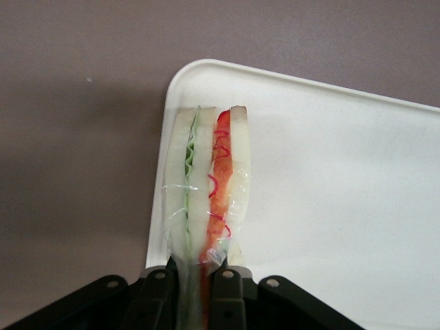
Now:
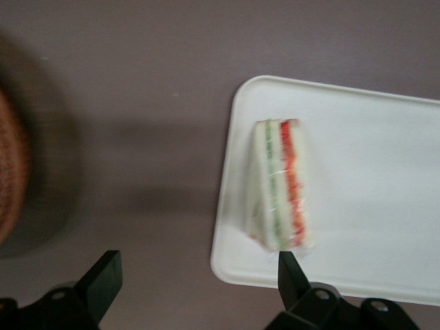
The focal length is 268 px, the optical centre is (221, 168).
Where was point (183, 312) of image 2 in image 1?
out of view
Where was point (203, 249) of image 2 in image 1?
[135, 275]
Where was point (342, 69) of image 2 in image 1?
[316, 58]
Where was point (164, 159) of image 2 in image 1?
[80, 164]
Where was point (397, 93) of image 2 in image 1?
[386, 93]
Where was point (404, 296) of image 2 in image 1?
out of view
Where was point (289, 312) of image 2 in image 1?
on the gripper
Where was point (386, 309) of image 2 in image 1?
on the gripper
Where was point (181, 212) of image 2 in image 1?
[106, 230]
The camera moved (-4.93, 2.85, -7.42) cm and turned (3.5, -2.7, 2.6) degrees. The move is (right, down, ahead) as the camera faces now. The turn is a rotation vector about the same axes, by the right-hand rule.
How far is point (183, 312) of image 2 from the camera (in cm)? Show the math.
In image 1: out of view, so can't triangulate
Estimated depth ≈ 38.3 cm
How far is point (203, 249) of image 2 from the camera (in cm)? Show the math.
In image 1: (135, 275)
Lens distortion: small
Without the rotation = (135, 275) rotated by (-3.5, 2.7, -2.6) degrees = (152, 296)
Parallax in x = 152 - 203 = -51 px
Pixels from centre = 152 - 221 = -69 px
Depth = (focal length * move right - pixels from centre * move ahead) / parallax = (268 * (-4.93) - (-69) * (-7.42)) / (-51) = (-1321.24 - 511.98) / (-51) = -1833.22 / (-51) = 35.9 cm
